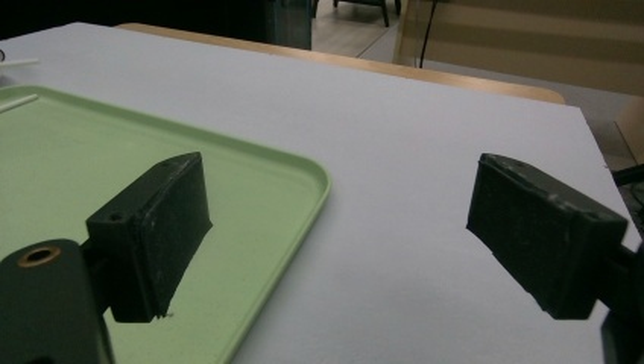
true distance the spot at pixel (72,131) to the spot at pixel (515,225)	36.4 centimetres.
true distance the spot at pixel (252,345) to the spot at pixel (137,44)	52.9 centimetres.
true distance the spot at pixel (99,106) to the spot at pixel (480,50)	142.3 centimetres.
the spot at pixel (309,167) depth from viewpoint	25.9 centimetres.
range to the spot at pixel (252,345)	16.5 centimetres.
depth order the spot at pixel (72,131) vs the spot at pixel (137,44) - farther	The spot at pixel (137,44).
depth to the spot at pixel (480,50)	134.8 centimetres.
